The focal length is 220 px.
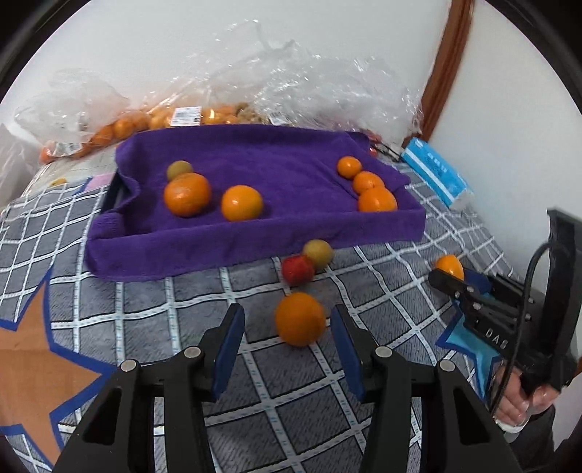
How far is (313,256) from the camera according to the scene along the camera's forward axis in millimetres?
173

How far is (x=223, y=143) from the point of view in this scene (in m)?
0.27

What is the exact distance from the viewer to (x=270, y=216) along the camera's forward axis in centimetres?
20.6

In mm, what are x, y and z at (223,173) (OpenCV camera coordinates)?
(-74, -92, 239)

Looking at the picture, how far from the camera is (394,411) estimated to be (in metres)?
0.05

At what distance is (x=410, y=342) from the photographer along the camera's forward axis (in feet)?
0.49

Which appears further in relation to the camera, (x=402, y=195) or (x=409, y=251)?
(x=402, y=195)

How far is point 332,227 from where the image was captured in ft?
0.58

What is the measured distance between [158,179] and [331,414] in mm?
268

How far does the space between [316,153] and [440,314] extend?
27.7 centimetres

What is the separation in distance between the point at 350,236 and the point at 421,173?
1.004 ft

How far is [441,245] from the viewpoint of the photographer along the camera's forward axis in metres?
0.25

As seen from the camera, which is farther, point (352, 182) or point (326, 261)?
point (352, 182)

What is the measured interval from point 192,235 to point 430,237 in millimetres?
282

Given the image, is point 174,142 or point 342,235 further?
point 174,142

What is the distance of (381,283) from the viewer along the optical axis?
0.616 feet

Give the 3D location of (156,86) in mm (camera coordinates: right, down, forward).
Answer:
(-244, -308, 272)

